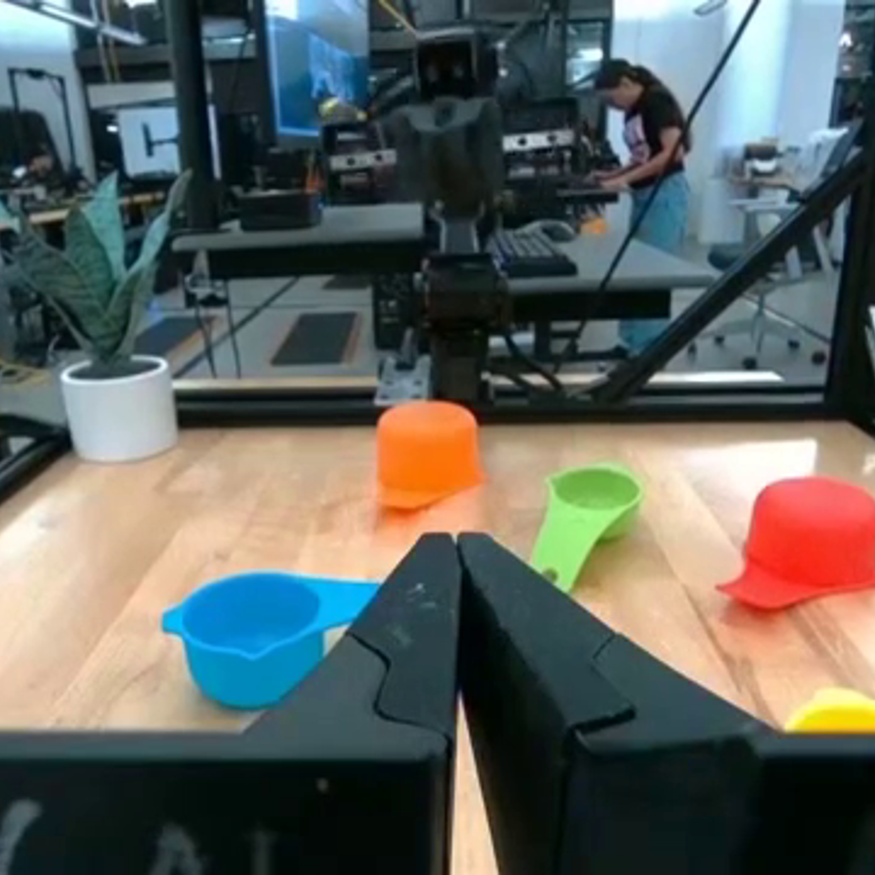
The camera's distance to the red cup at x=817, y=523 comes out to 45.4 centimetres.
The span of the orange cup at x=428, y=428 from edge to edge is 7.7 centimetres.
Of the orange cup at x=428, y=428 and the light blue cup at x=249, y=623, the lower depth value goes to the light blue cup.
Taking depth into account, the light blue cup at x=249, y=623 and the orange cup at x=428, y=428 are 23.3 centimetres apart.
